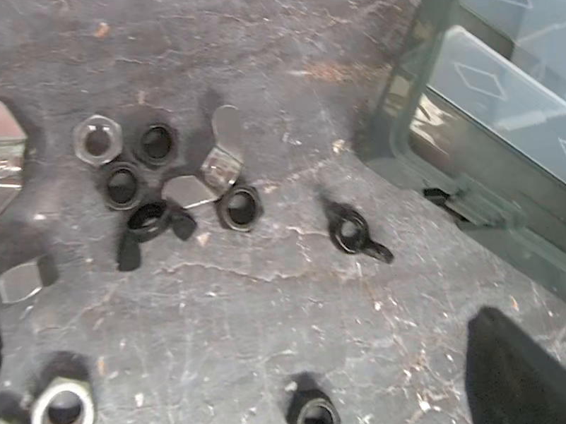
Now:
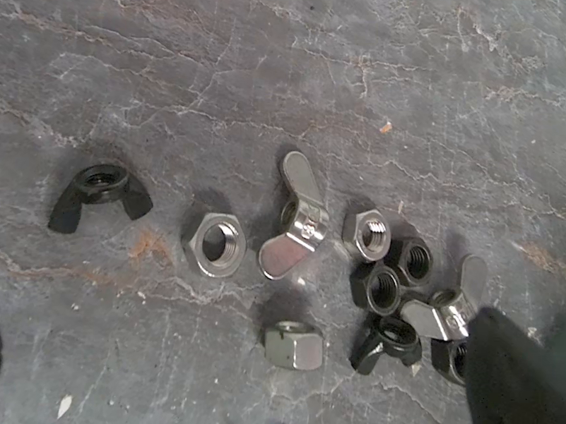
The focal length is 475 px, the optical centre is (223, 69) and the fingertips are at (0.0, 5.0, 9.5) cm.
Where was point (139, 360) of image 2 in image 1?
out of view
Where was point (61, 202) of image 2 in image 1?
out of view
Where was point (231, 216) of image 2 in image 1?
out of view
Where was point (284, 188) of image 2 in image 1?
out of view
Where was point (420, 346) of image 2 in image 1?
[183, 217]
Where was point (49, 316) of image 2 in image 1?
out of view
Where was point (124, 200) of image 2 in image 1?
out of view
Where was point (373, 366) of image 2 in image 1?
[140, 257]
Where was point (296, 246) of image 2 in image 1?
out of view
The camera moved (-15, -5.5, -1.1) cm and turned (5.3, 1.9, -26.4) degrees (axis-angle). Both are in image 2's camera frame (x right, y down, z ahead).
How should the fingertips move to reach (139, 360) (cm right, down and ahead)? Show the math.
In image 1: out of view, so can't triangulate
Estimated depth ≈ 18.4 cm
Right of the camera ≈ -3.3 cm
Down from the camera ≈ 10.6 cm
Offset = (right, down, depth) - fingertips = (-3.3, 10.6, 18.4) - (0.0, 5.0, 9.5) = (-3.3, 5.6, 8.9) cm
If I closed now, would that point be between the fingertips? no
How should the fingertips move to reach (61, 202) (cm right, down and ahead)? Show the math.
In image 1: out of view, so can't triangulate
Estimated depth ≈ 17.6 cm
Right of the camera ≈ -6.0 cm
Down from the camera ≈ 4.6 cm
Offset = (right, down, depth) - fingertips = (-6.0, 4.6, 17.6) - (0.0, 5.0, 9.5) = (-6.0, -0.4, 8.1) cm
If I closed now, would that point be between the fingertips? no
